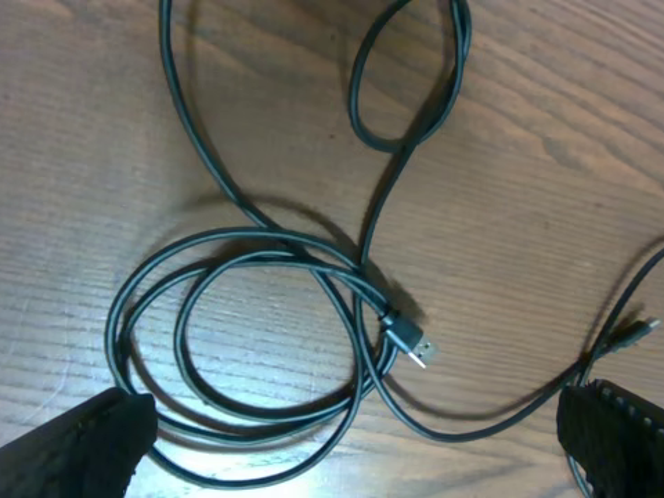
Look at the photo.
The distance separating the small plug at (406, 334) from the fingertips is 13.9 cm.
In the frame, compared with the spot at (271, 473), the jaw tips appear higher.
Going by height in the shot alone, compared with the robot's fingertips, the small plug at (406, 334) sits higher.
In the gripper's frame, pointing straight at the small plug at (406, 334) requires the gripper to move down.
